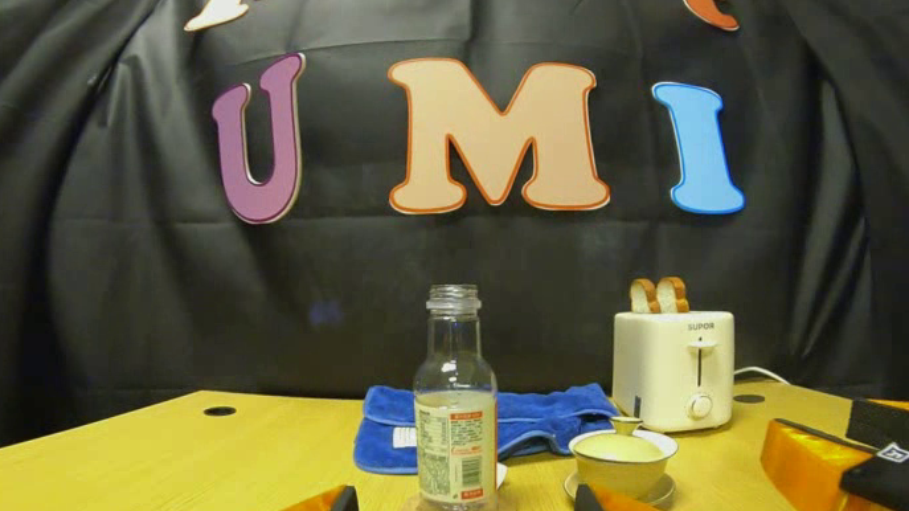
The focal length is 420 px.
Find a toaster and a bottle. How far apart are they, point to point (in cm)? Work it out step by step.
Toaster: at (671, 385), depth ~ 44.0 cm
Bottle: at (453, 376), depth ~ 27.4 cm
Difference in the image plane ~ 24.9 cm
Depth difference = 44.0 - 27.4 = 16.6 cm
Distance = sqrt(difference in the image plane**2 + depth difference**2) = sqrt(24.9**2 + 16.6**2) = 29.9 cm
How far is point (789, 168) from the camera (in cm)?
62.4
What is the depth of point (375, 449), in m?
0.405
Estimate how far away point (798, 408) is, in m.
0.463
